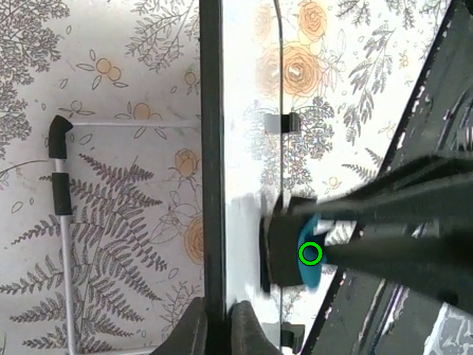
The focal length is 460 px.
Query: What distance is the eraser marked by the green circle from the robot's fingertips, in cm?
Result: around 7.1 centimeters
